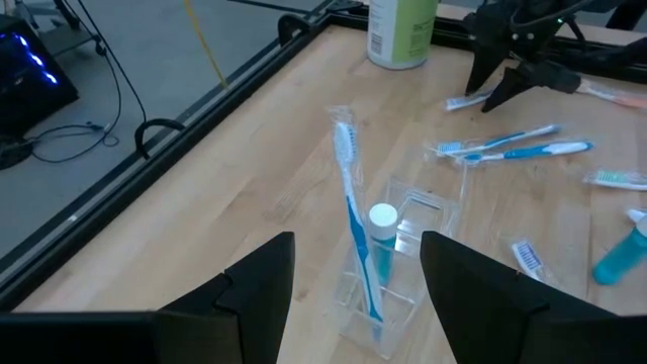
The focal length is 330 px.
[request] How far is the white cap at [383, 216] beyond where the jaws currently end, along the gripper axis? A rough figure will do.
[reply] The remaining forward travel before the fingers are even with the white cap at [383, 216] is 14 cm.
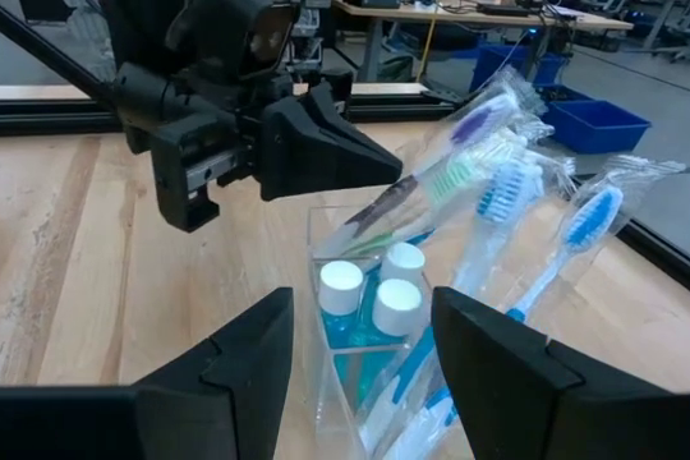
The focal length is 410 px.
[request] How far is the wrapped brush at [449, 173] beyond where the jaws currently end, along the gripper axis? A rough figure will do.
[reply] The remaining forward travel before the fingers are even with the wrapped brush at [449, 173] is 8 cm.
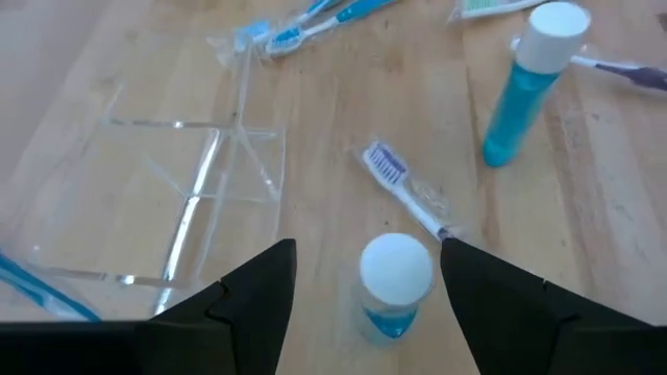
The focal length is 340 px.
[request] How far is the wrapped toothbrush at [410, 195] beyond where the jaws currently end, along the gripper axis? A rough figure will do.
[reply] The remaining forward travel before the fingers are even with the wrapped toothbrush at [410, 195] is 9 cm.
